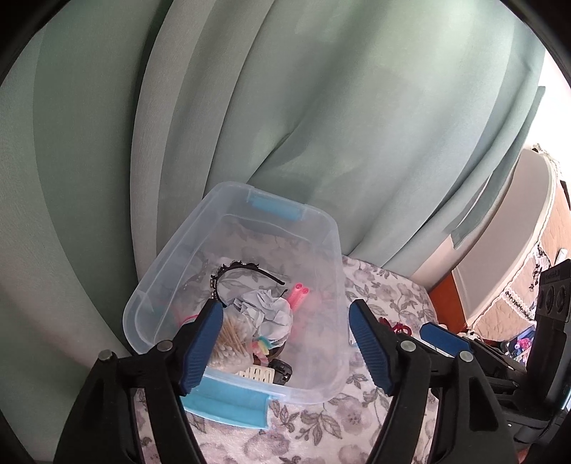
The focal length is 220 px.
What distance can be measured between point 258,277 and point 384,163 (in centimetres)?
33.6

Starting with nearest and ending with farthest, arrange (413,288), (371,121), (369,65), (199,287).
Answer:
1. (369,65)
2. (371,121)
3. (199,287)
4. (413,288)

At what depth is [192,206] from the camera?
0.349 m

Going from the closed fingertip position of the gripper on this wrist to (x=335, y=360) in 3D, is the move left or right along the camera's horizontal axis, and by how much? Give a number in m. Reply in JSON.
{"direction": "right", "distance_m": 0.050}

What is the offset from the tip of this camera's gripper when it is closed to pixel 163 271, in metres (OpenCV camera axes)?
(-0.125, -0.009, 0.073)

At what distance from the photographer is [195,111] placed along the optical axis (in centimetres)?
23.2

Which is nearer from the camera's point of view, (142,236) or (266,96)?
(142,236)

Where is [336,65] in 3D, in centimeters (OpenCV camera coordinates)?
(8.4, -28.8, 25.5)

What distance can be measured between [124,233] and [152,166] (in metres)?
0.137

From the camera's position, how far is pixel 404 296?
1.754 ft

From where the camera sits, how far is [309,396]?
14.9 centimetres

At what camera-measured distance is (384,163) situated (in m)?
0.360

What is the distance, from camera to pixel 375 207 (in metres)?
0.443

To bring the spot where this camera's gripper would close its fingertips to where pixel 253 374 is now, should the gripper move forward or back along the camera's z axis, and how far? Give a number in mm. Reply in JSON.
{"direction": "forward", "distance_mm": 96}

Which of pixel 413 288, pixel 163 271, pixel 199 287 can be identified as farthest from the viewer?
pixel 413 288

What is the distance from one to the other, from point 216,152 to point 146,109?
0.179 m

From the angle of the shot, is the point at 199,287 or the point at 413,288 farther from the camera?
the point at 413,288

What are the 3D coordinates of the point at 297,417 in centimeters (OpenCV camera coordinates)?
(2.0, 25.7, 25.5)

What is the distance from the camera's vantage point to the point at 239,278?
16.79 inches

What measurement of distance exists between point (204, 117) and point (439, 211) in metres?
0.509

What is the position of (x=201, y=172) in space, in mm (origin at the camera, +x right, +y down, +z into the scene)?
(-131, -115, 317)

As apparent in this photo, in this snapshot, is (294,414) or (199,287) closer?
(294,414)

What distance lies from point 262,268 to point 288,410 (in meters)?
0.286

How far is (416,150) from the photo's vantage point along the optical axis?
33.0cm

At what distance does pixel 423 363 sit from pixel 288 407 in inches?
11.39

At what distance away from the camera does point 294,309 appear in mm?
319

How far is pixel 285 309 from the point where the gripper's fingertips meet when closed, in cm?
17.5
